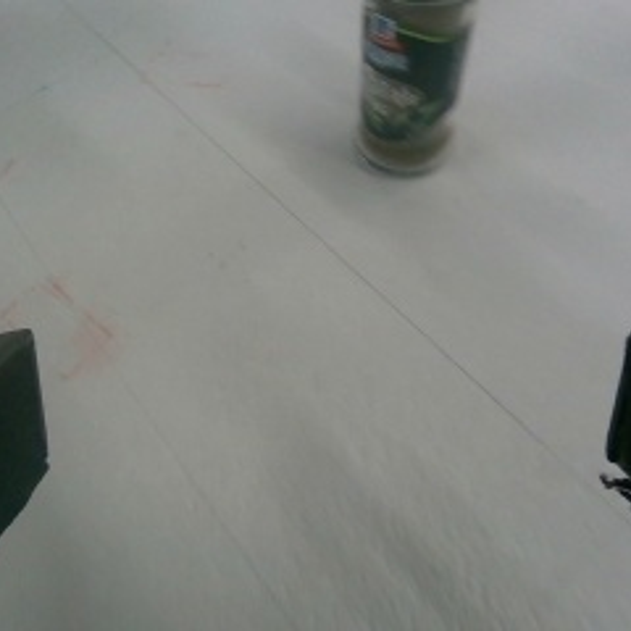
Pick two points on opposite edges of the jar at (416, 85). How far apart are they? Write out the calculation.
Real size: about 3.4 cm
Edge pixels: (363, 83), (458, 87)
Size in pixels = sqrt((458 - 363)^2 + (87 - 83)^2) = 95 px
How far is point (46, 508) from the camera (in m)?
0.183
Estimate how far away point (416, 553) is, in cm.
16.6
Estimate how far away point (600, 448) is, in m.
0.175
